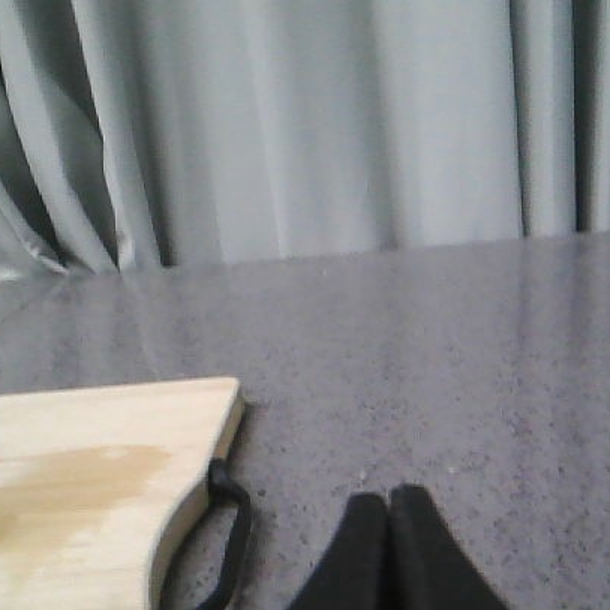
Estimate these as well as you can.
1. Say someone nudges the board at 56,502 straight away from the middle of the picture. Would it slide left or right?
left
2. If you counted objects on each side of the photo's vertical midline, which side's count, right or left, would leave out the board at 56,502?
right
